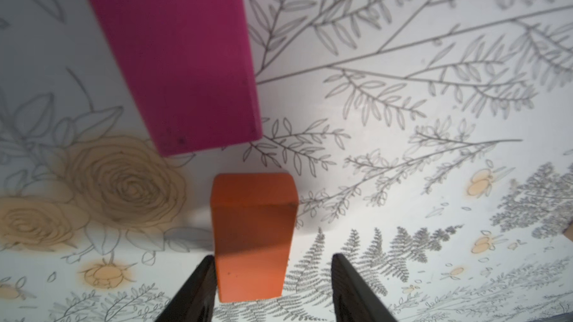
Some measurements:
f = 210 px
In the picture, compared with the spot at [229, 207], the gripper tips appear lower.
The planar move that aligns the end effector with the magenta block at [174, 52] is 2.1 centimetres to the left and 8.3 centimetres up.
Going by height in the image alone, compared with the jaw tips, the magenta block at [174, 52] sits higher.
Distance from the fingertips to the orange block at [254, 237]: 2.3 centimetres.
